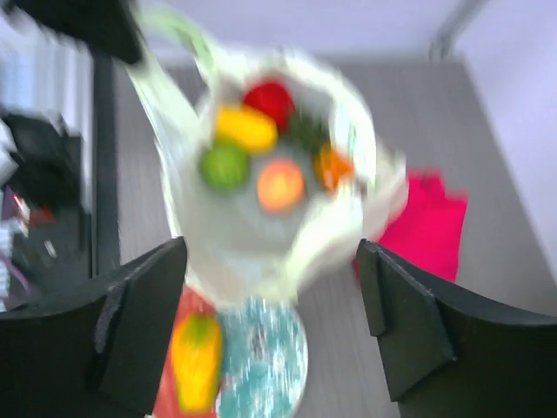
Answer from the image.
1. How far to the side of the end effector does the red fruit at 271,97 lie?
left: 1.3 cm
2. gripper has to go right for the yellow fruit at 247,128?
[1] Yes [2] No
2
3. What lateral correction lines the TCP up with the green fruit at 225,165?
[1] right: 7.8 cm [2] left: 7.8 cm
2
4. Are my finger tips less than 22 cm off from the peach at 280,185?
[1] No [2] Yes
1
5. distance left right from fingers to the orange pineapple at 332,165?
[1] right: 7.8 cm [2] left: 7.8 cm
1
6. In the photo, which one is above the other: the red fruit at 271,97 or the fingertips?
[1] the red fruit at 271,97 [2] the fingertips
1
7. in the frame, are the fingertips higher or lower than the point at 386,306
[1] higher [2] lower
1
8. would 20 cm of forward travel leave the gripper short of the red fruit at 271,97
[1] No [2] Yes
2
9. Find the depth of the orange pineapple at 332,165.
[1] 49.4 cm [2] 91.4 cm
1
